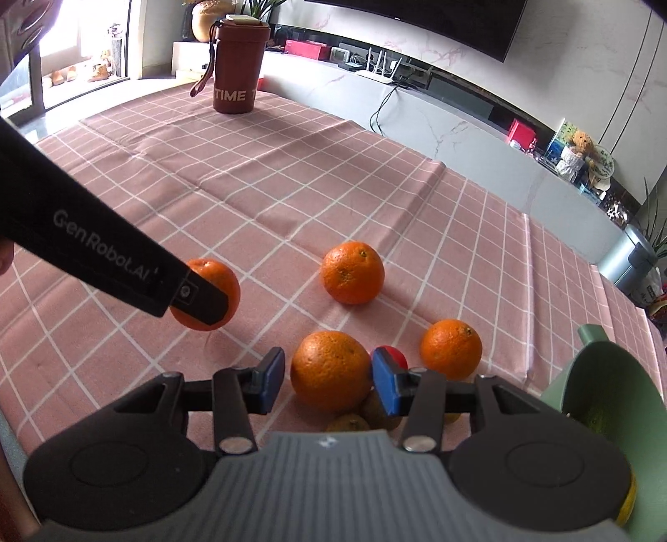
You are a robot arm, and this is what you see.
- Taking 3 m as the threshold, is point <495, 129> beyond it from the camera? Answer in JSON.
- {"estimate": false}
- How far is point <350, 161> from me, looking through this camera (meters)? Answer in JSON.
- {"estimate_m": 0.39}
- Does point <163, 174> or point <476, 102> sit farther from the camera? Answer in JSON.
- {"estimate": "point <476, 102>"}
- Given 2.6 m, is point <366, 45> nearer the camera than that? Answer in JSON.
- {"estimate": true}
- Could you tell me how far apart point <495, 129> and point <541, 305> really are (meters)? Answer in JSON.
- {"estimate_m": 1.56}
- What's the straight distance from point <163, 174> over to point <350, 161> (meters)? Answer in JSON.
- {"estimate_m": 0.23}
- When you look at this picture and think about how far things are from the camera, which would you say is nearer, point <541, 305> or point <490, 102>? Answer in JSON.
- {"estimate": "point <541, 305>"}
